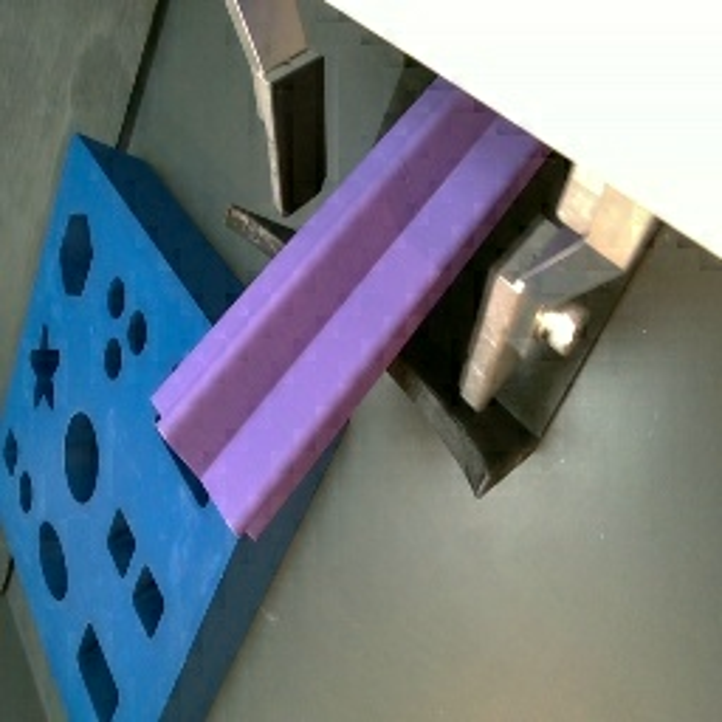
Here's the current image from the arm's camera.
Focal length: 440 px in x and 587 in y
Question: How far back from the lens is the point at (x=435, y=573)?
Answer: 20.2 centimeters

Question: Give the depth of the point at (x=348, y=373) relative to the camera.
Answer: 12.4 centimeters

Question: closest to cam between the point at (x=466, y=410) and the point at (x=545, y=246)?
Answer: The point at (x=545, y=246)

Question: Please compute the straight-line distance between the point at (x=232, y=153) and the point at (x=466, y=410).
Answer: 20.5 centimeters

Question: Give me the depth of the point at (x=232, y=153).
Answer: 27.6 centimeters

Question: How far is the point at (x=348, y=373) located from the point at (x=545, y=246)?
Answer: 5.6 centimeters

Question: Find the distance between the point at (x=616, y=229) and the camera.
Answer: 8.8 centimeters

Question: I'd like the distance from the camera to the point at (x=410, y=249).
Answer: 13.5 centimeters

